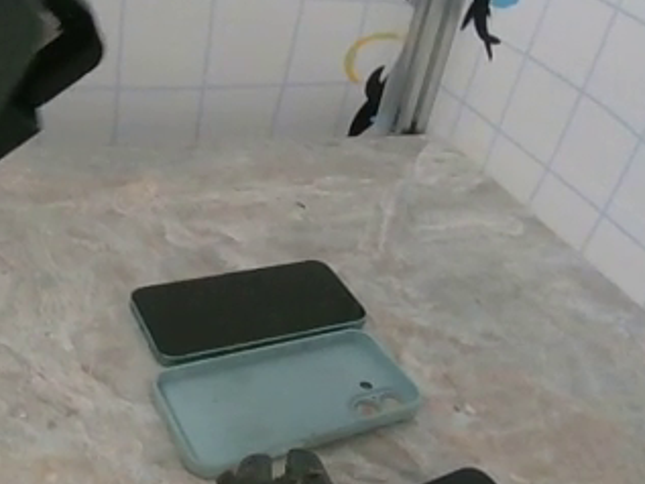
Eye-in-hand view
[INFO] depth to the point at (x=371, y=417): 45.6 cm
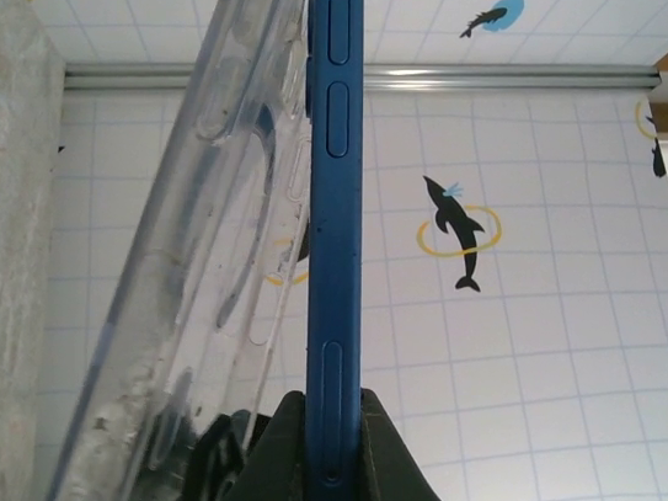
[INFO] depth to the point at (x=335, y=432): 7.3 cm
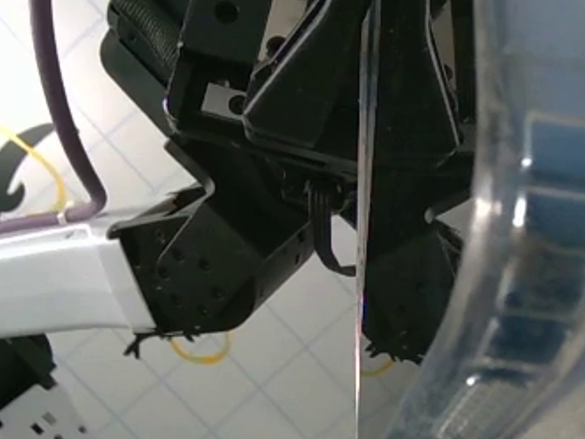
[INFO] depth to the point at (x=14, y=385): 46.0 cm
